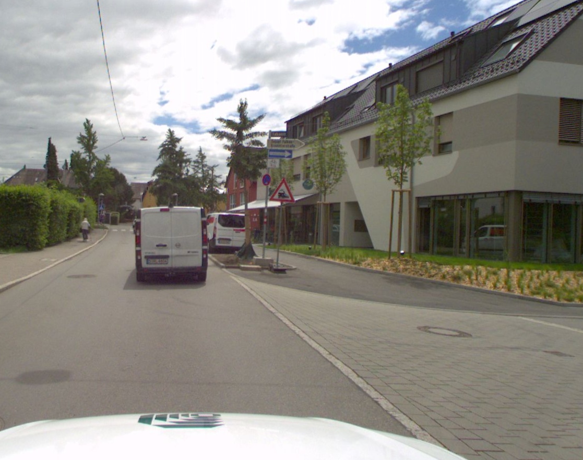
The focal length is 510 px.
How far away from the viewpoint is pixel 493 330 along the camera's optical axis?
9502 millimetres

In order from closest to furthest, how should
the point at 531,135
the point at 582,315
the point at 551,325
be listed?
the point at 551,325
the point at 582,315
the point at 531,135

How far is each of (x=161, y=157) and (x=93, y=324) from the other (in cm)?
5789

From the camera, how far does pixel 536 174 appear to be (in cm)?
2101

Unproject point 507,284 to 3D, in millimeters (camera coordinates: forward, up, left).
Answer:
(15935, -1482, -5694)

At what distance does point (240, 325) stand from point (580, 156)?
1836 centimetres

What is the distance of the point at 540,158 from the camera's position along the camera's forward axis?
69.1ft

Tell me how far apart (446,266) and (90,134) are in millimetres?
53944

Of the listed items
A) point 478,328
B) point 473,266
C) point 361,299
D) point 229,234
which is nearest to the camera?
point 478,328

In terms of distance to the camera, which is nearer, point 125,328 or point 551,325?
point 125,328

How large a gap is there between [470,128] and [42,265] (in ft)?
57.9

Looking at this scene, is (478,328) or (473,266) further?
(473,266)

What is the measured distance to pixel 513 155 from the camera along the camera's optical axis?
2081 cm

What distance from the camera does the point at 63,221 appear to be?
25722 mm

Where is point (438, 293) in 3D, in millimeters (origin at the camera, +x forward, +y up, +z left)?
(14468, -1613, -3561)

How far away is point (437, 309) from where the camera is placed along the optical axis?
11.8 meters

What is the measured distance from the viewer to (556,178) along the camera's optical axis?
21338 millimetres

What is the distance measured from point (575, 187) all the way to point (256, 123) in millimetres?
11941

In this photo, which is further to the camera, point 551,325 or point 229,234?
point 229,234

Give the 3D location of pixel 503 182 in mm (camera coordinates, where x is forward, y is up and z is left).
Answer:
(21216, 1757, -7485)

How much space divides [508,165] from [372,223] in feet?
29.5

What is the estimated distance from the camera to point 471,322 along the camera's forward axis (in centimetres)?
1019

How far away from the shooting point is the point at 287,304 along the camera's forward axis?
9.97 metres
